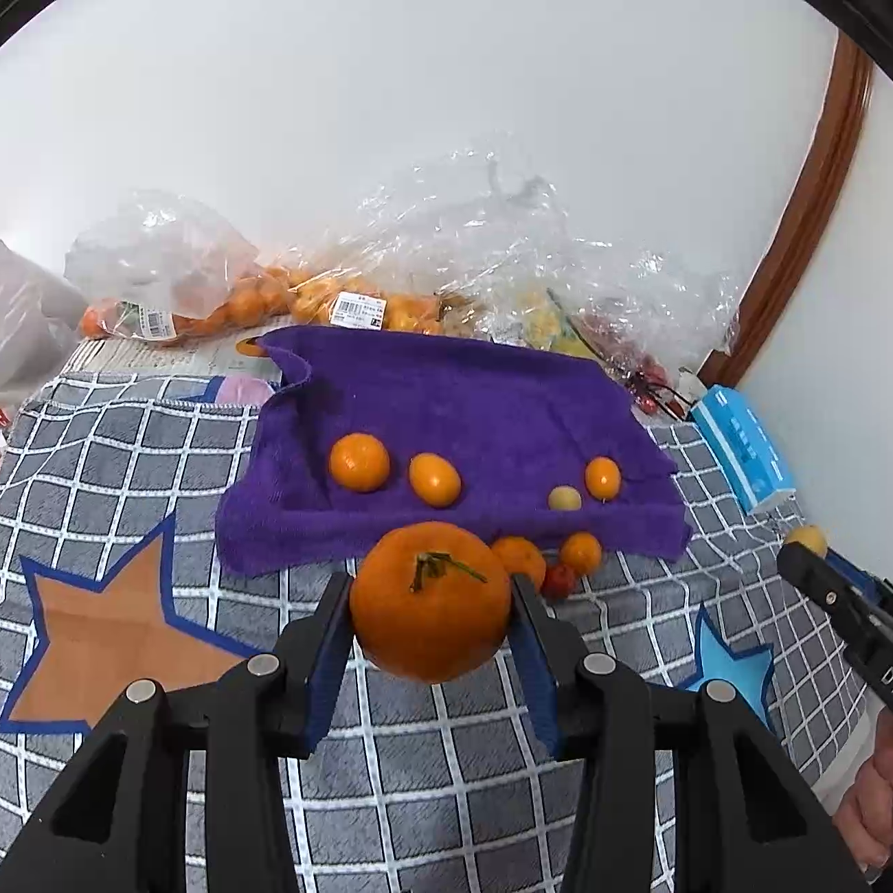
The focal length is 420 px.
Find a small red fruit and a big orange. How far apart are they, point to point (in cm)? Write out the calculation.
Small red fruit: at (559, 580), depth ≈ 27.0 cm
Big orange: at (429, 618), depth ≈ 9.4 cm
Gap in the image plane ≈ 9.5 cm
Depth gap = 27.0 - 9.4 = 17.6 cm
Distance = √(gap in the image plane² + depth gap²) = √(9.5² + 17.6²) = 20.0 cm
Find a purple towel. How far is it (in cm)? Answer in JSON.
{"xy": [470, 405], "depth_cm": 38.7}
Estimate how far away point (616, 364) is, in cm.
45.9
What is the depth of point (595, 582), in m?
0.30
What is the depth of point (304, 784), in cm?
16.2
